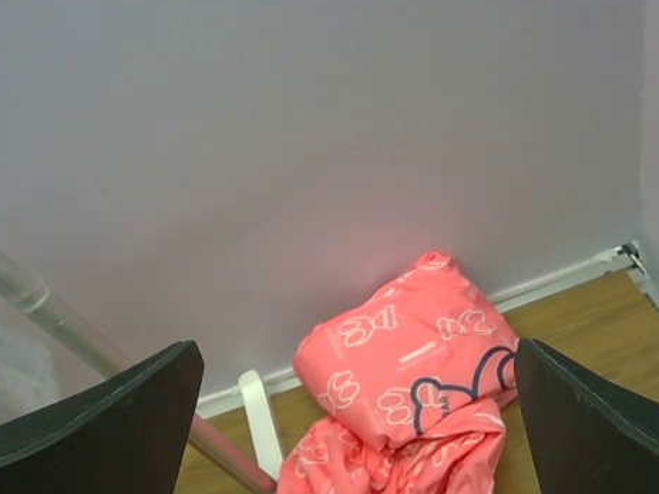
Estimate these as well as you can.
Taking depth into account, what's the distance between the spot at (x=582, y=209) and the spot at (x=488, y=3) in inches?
11.2 in.

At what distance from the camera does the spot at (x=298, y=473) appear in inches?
22.2 in.

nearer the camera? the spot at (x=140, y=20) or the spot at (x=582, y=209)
The spot at (x=140, y=20).

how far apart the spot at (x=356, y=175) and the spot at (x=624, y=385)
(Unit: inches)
14.1 in.

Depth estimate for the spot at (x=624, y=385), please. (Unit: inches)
21.8 in.

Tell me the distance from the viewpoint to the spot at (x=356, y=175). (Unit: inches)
23.2 in.

